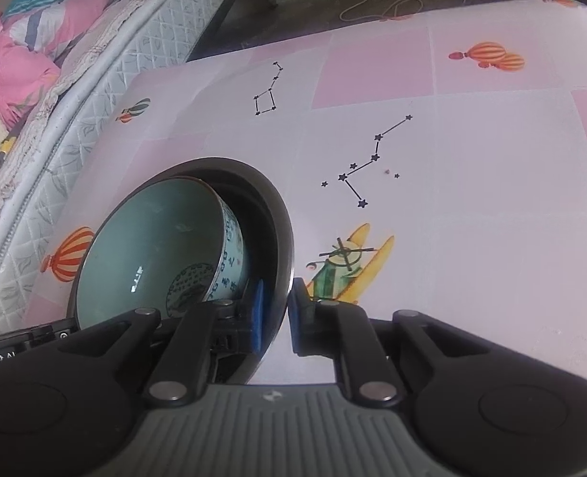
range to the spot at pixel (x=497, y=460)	3.9 cm
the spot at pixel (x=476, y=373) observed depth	6.0 cm
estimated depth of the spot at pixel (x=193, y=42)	95.1 cm
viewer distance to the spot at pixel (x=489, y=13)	24.2 cm
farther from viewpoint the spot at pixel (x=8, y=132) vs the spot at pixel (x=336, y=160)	the spot at pixel (x=8, y=132)
